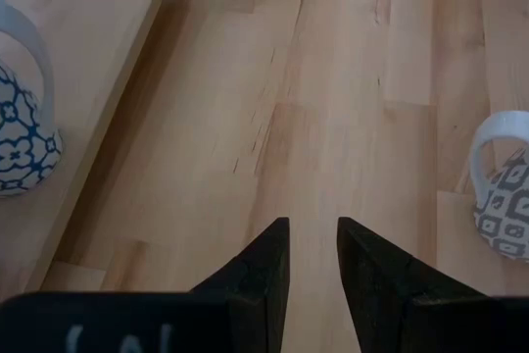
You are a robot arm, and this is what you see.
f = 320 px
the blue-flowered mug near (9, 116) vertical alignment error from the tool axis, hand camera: up by 3 cm
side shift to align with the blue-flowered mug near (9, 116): left by 16 cm
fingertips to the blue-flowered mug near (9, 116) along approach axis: 7 cm
